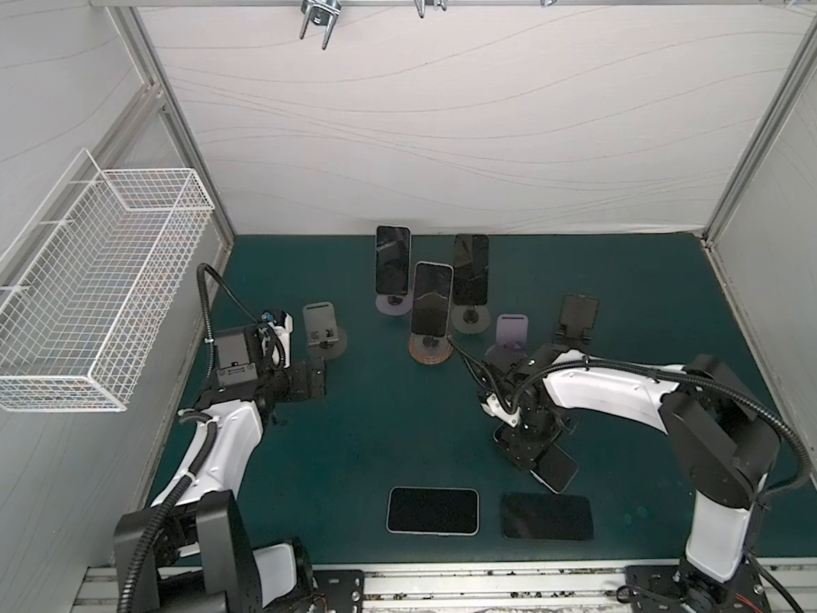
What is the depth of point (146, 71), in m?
0.92
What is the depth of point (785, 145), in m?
1.03
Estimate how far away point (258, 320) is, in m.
0.78
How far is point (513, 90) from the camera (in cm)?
99.3
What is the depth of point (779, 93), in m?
0.99
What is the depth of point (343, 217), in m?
1.23
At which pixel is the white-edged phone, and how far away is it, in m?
(421, 510), 0.825 m
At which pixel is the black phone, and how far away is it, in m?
(526, 514), 0.823 m
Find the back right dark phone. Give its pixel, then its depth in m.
(471, 256), 1.008 m
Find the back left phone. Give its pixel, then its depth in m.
(392, 267), 1.045 m
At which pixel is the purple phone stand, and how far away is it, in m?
(510, 328), 0.956 m
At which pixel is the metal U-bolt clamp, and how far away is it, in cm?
(321, 5), 81.6 cm
